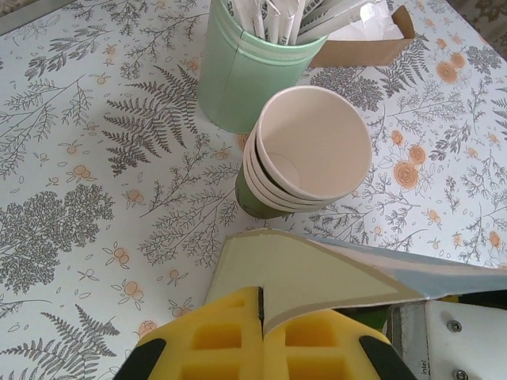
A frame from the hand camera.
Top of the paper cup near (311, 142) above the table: 15.7 cm
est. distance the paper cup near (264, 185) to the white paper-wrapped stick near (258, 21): 11.6 cm
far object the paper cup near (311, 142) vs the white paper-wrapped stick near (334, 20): The paper cup
